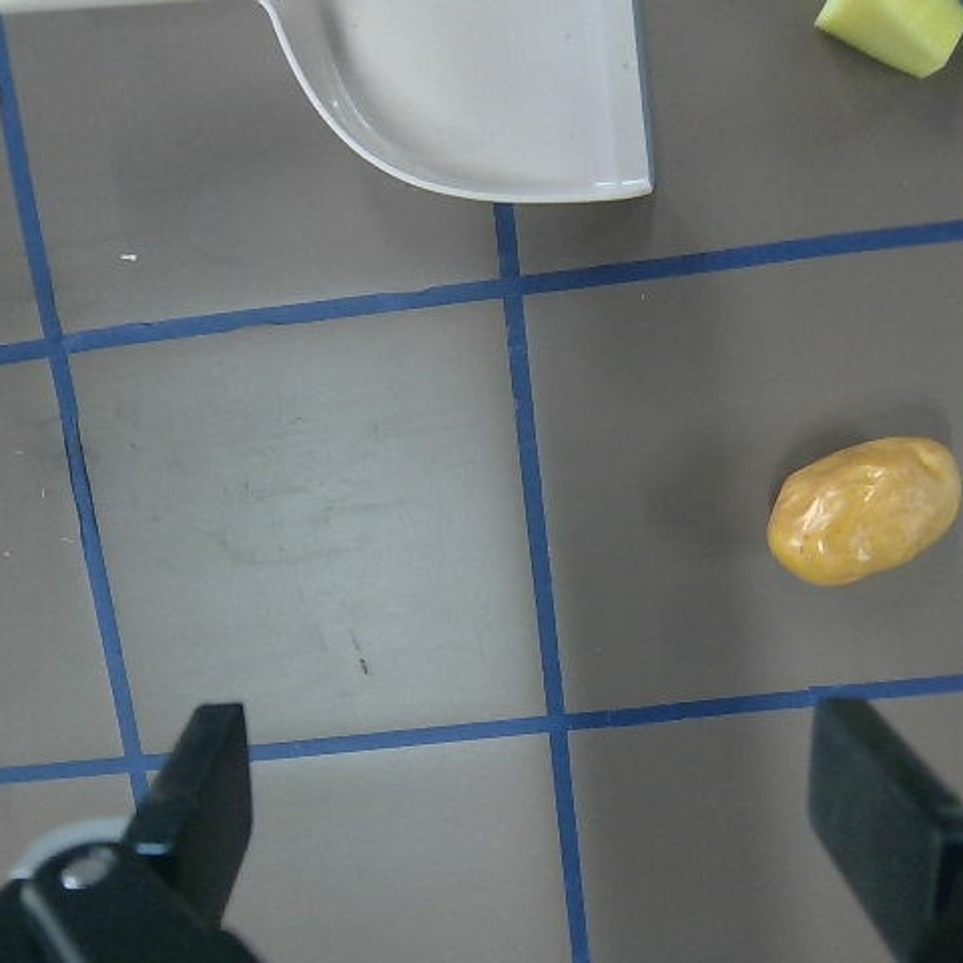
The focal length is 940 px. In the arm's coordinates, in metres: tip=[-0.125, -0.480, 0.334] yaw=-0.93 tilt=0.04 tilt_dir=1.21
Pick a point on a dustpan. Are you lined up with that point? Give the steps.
Dustpan: at (474, 99)
Spot straight below the gripper: (512, 442)
Offset right in the picture ~ -0.017 m
Offset up in the picture ~ 0.168 m
Picture right, in the arm's axes = (cos(yaw), sin(yaw)) = (cos(-0.93), sin(-0.93)) = (0.598, -0.802)
Picture up, in the arm's axes = (-sin(yaw), cos(yaw)) = (0.802, 0.598)
Move = offset right * picture right + offset up * picture up = -0.017 * (0.598, -0.802) + 0.168 * (0.802, 0.598) = (0.125, 0.114) m
Goal = tip + move = (-0.125, -0.480) + (0.125, 0.114) = (0.000, -0.366) m
Distance to move = sqrt(0.125**2 + 0.114**2) = 0.169 m
Lined up (within 0.02 m)? 0.169 >= 0.02, so no
